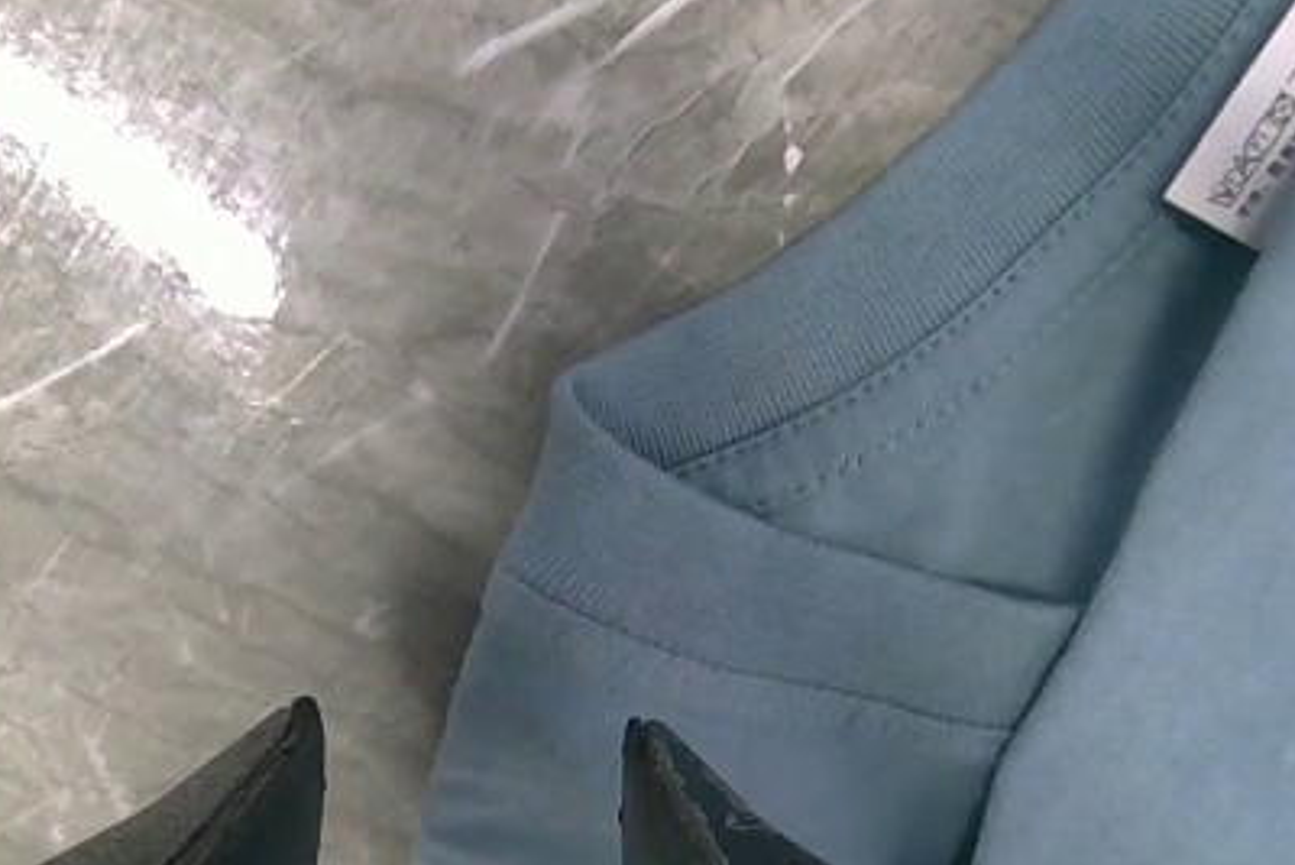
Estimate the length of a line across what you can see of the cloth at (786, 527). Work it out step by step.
Real span ≈ 7.5 cm
Edges: (552, 413), (1053, 658)
Span in pixels = sqrt((1053 - 552)^2 + (658 - 413)^2) = 558 px
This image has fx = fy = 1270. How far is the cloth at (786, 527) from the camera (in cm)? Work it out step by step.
Depth = focal length * real span / span in pixels = 1270 * 7.5 / 558 = 17.1 cm
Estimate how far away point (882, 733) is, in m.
0.177
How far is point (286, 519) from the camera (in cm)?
16.7
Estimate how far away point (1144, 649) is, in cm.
16.6
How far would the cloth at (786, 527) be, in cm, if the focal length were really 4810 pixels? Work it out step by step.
Depth = focal length * real span / span in pixels = 4810 * 7.5 / 558 = 64.7 cm
